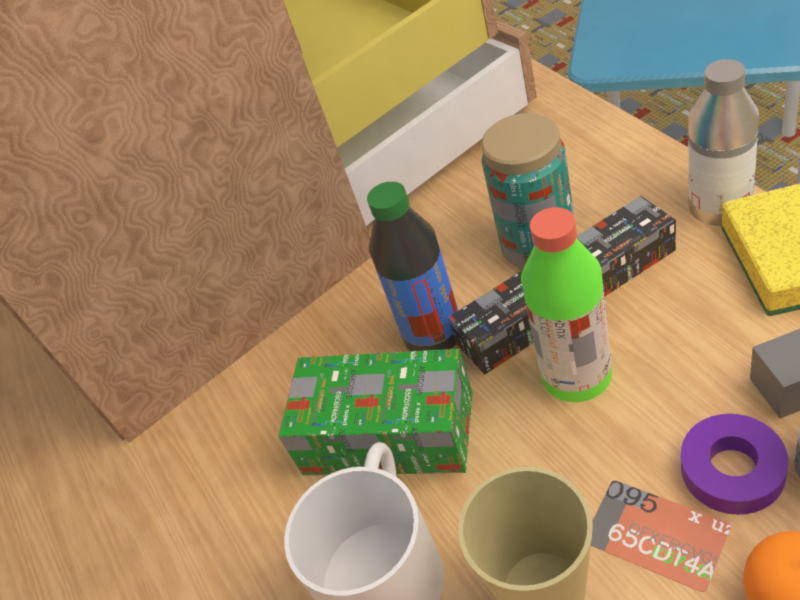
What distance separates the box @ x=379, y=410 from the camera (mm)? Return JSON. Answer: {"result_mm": 659}
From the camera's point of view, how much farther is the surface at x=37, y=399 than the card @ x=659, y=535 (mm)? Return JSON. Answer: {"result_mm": 237}
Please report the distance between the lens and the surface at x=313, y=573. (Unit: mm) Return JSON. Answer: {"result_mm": 618}
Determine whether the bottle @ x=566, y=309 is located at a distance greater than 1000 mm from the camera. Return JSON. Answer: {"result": false}
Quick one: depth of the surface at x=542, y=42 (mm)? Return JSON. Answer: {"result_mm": 2456}
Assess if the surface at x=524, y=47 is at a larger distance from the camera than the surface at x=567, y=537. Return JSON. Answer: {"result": true}
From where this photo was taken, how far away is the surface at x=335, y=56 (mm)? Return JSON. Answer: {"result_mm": 897}
